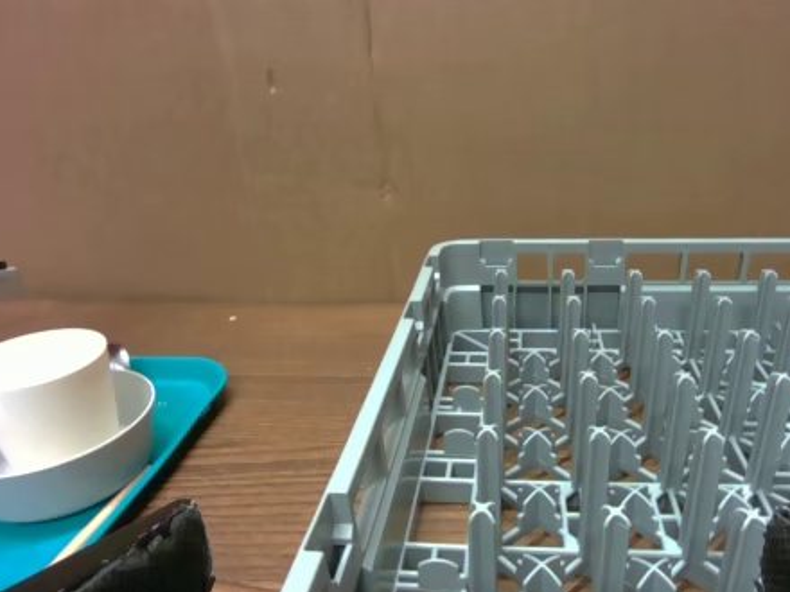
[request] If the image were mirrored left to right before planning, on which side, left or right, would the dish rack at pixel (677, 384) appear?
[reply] left
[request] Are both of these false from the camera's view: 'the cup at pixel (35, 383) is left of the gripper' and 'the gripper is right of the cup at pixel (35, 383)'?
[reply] no
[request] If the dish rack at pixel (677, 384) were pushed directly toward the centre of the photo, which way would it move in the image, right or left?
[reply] left
